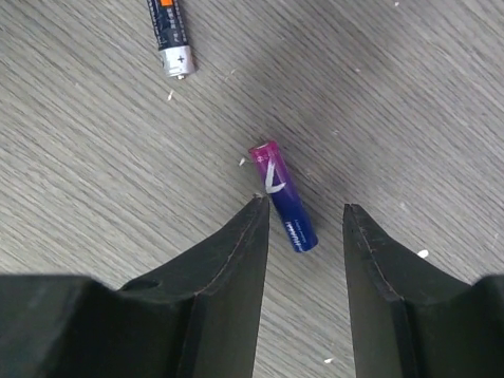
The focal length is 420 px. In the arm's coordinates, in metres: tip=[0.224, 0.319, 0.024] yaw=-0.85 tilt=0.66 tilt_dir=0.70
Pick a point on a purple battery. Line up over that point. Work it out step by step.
Purple battery: at (282, 192)
Going straight down, the gripper lands at: (304, 207)
Offset right in the image ≈ -0.008 m
Offset up in the image ≈ 0.007 m
Image right, in the arm's axes = (cos(yaw), sin(yaw)) = (cos(-0.85), sin(-0.85)) = (0.660, -0.751)
Image up, in the arm's axes = (-sin(yaw), cos(yaw)) = (0.751, 0.660)
Move = offset right * image right + offset up * image up = -0.008 * (0.660, -0.751) + 0.007 * (0.751, 0.660) = (0.000, 0.011) m
New position = tip + move = (0.224, 0.319) + (0.000, 0.011) = (0.224, 0.330) m
Distance to move = sqrt(0.000^2 + 0.011^2) = 0.011 m
Lined up already (within 0.02 m)? 0.011 < 0.02, so yes
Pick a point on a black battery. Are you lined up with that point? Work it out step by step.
Black battery: at (163, 5)
Going straight down, the gripper lands at: (304, 207)
Offset right in the image ≈ -0.045 m
Offset up in the image ≈ 0.069 m
Image right, in the arm's axes = (cos(yaw), sin(yaw)) = (cos(-0.85), sin(-0.85)) = (0.660, -0.751)
Image up, in the arm's axes = (-sin(yaw), cos(yaw)) = (0.751, 0.660)
Move = offset right * image right + offset up * image up = -0.045 * (0.660, -0.751) + 0.069 * (0.751, 0.660) = (0.022, 0.079) m
New position = tip + move = (0.224, 0.319) + (0.022, 0.079) = (0.246, 0.398) m
Distance to move = sqrt(0.022^2 + 0.079^2) = 0.082 m
Lined up (within 0.02 m)? 0.082 >= 0.02, so no
